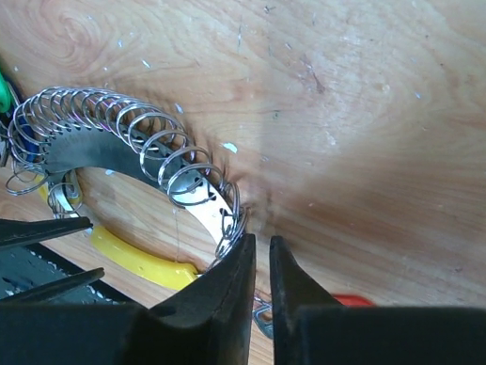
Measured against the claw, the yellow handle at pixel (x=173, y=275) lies left.
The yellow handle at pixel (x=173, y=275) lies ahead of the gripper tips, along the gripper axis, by 1.1 cm.
